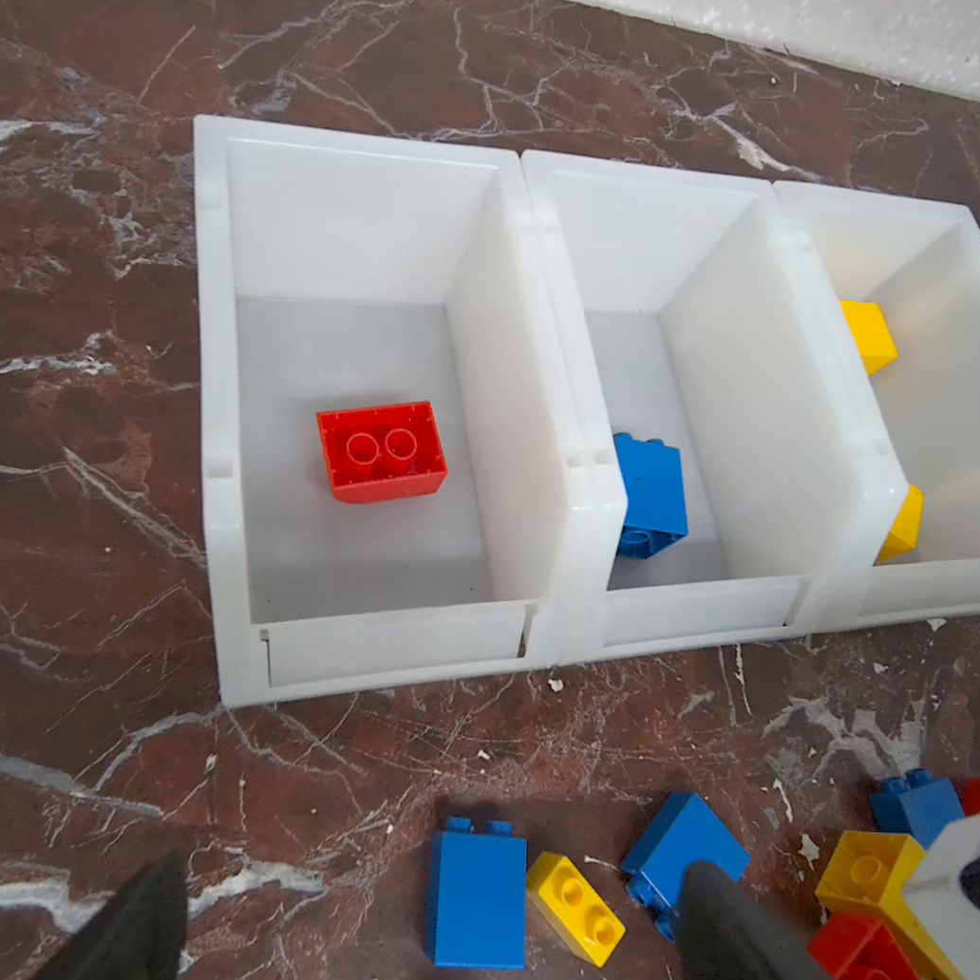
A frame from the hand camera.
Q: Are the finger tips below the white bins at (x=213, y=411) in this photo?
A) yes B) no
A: A) yes
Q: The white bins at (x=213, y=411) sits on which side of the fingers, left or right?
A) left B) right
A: A) left
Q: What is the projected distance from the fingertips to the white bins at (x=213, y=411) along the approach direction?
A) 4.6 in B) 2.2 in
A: A) 4.6 in
